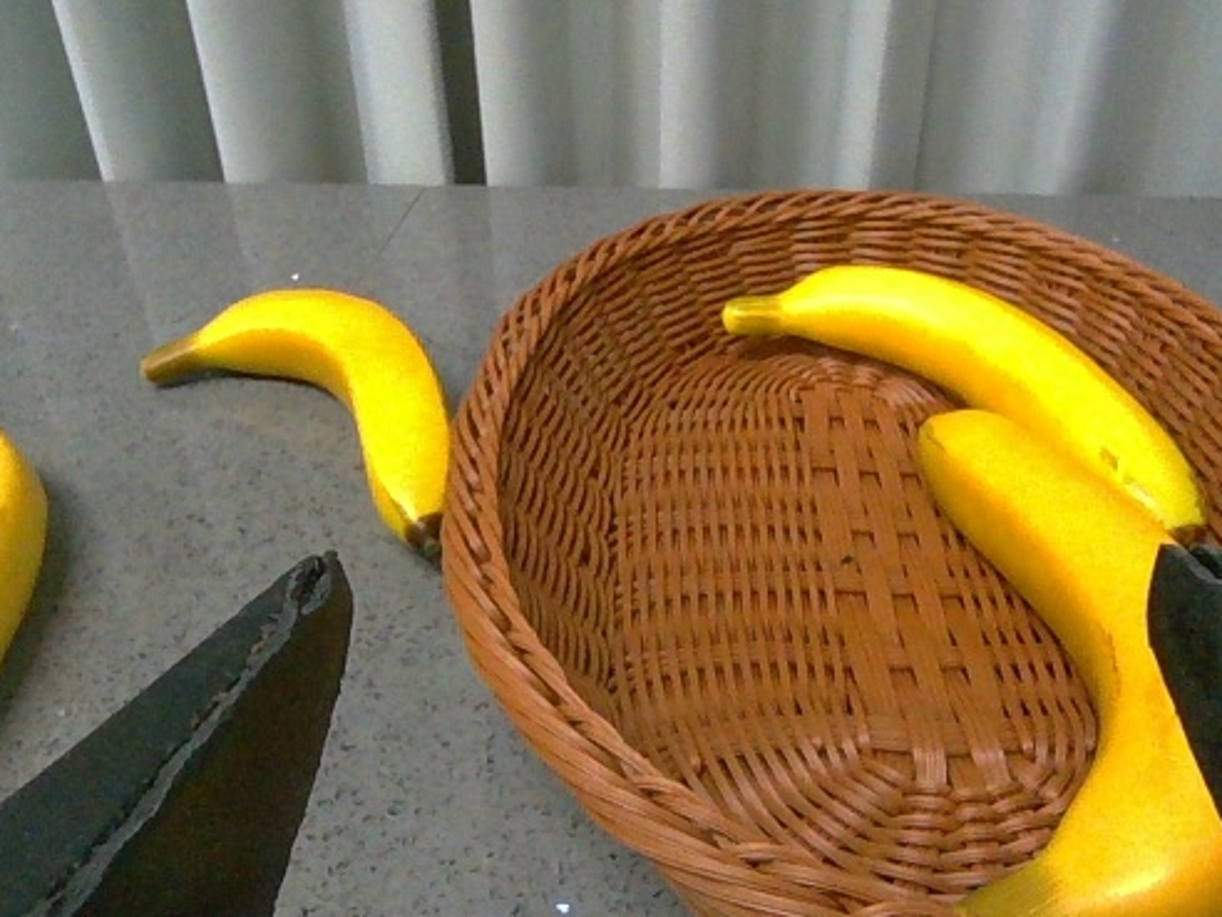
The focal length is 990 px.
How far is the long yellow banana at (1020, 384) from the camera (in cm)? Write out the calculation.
Physical span ≈ 16.0 cm
Edges: (795, 284), (1180, 456)
Apparent span = √((1180 − 795)² + (456 − 284)²) = 422 px
Depth = focal length × physical span / apparent span = 990 × 16.0 / 422 = 37.5 cm
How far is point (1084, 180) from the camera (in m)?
0.648
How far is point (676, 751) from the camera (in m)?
0.255
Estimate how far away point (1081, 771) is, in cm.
25.1
